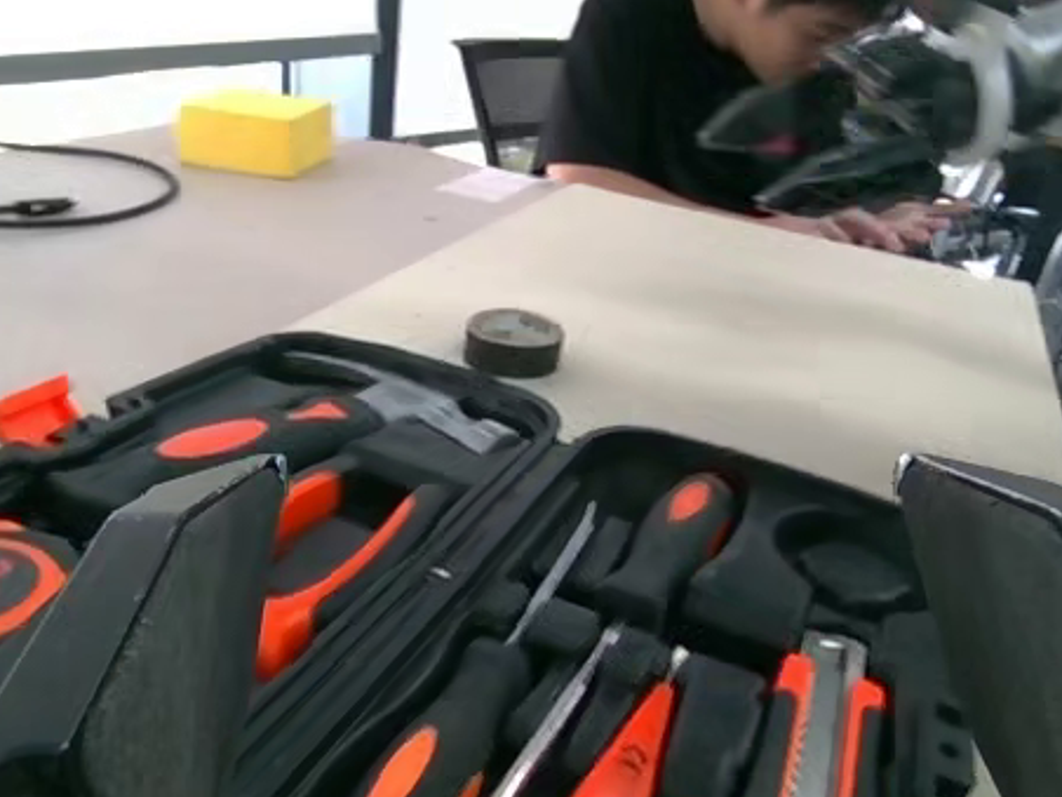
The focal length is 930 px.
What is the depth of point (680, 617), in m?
0.280
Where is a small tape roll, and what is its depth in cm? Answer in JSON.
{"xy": [511, 342], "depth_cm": 46.4}
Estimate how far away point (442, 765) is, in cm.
20.8
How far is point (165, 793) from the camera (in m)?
0.069
